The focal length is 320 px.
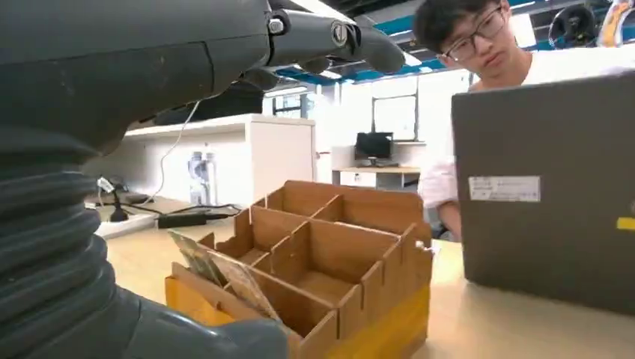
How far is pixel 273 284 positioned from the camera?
0.239 meters

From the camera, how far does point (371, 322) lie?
0.226m

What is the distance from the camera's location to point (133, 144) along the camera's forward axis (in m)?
1.259

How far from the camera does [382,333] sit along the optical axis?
0.237 metres

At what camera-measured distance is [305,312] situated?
0.723 ft

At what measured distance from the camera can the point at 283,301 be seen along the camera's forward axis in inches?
9.20

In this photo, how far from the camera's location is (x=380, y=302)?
232 millimetres

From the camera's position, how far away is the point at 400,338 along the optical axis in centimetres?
25.7

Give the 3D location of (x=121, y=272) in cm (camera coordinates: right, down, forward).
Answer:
(-29.7, 12.7, 46.6)

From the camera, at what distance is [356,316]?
21.4 cm

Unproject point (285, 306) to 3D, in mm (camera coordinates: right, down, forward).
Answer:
(-29, 88, 234)
